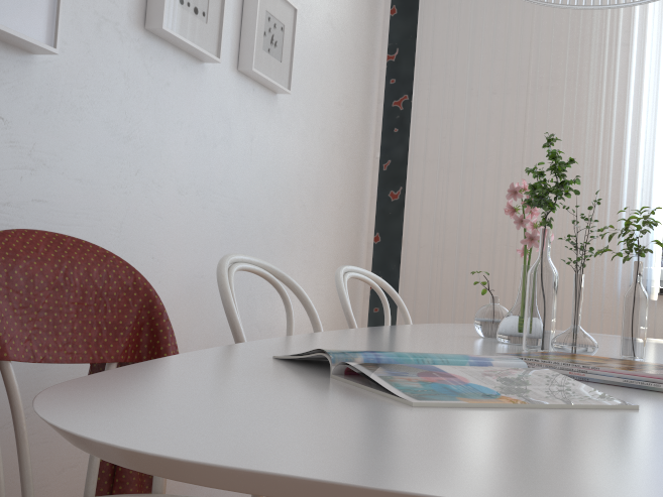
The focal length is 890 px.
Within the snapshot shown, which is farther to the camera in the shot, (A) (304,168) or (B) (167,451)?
(A) (304,168)

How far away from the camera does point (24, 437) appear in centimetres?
129

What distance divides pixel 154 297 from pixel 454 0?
263cm

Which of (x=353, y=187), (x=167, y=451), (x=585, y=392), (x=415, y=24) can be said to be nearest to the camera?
(x=167, y=451)

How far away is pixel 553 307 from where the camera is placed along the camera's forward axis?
167cm

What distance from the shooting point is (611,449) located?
674 millimetres

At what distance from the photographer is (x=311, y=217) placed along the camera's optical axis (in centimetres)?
318

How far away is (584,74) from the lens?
3.58 meters

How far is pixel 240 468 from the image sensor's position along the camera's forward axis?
1.72ft

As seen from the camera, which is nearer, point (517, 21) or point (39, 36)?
point (39, 36)

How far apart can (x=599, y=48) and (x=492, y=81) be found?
1.43 ft

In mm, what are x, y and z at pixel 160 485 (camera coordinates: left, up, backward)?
(275, -383, -1446)

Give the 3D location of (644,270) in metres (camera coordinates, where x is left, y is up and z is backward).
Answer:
(-1.22, -0.09, -3.48)

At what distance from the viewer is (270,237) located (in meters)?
2.82

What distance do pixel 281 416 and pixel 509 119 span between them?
3.11 metres

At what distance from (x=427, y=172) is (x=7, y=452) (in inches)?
95.5

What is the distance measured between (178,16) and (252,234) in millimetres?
790

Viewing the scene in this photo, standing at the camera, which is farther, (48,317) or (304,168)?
(304,168)

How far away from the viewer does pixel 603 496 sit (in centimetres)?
51

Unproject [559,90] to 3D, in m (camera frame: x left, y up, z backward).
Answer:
(-0.92, 0.64, -3.61)

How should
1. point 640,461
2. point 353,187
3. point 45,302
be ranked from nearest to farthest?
point 640,461, point 45,302, point 353,187

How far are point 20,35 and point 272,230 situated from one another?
138cm

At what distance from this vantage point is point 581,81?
3575 millimetres
